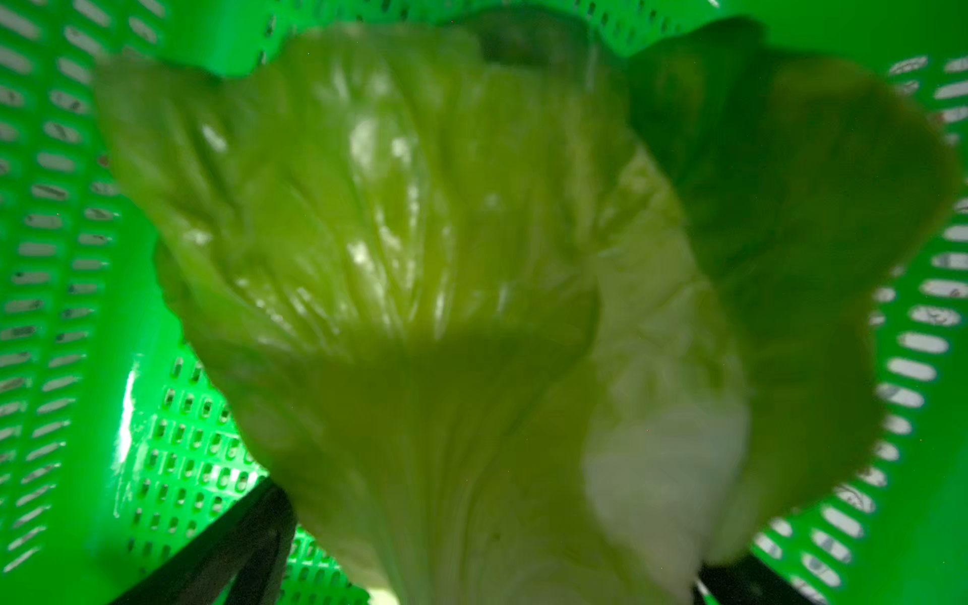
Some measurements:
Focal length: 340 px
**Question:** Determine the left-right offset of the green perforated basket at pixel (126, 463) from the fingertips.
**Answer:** left 12.5 cm

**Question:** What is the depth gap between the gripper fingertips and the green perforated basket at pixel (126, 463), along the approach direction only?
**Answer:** 2.6 cm

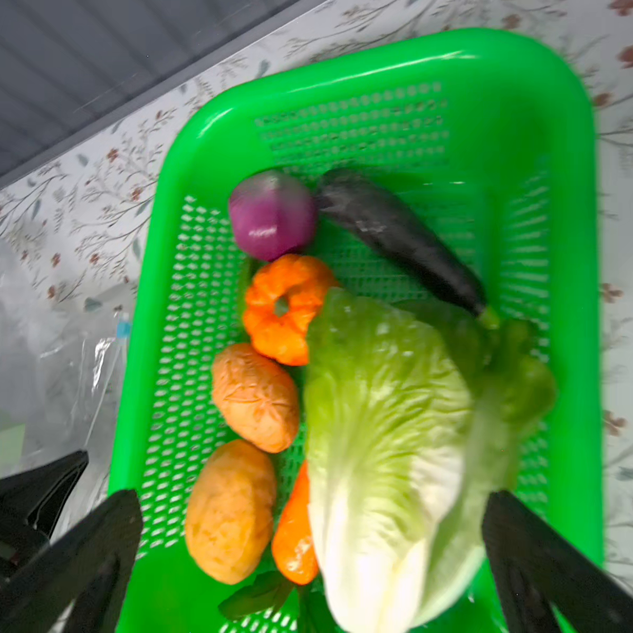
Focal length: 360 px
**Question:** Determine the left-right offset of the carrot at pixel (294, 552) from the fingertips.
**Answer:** left 1.0 cm

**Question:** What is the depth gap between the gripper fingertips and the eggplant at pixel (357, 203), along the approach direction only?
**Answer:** 20.1 cm

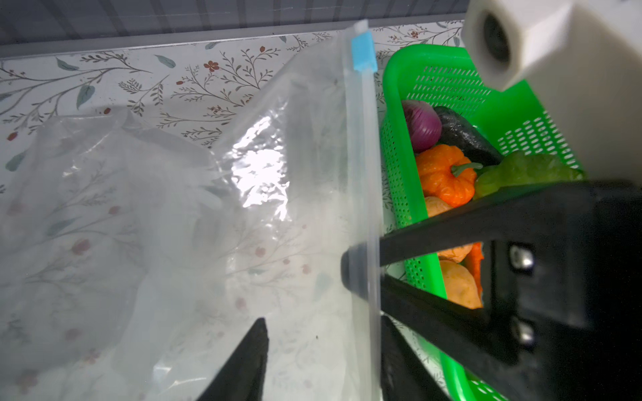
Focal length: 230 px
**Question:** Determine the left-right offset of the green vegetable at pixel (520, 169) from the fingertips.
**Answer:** right 22.2 cm

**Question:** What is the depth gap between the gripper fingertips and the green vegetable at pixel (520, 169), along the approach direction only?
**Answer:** 17.2 cm

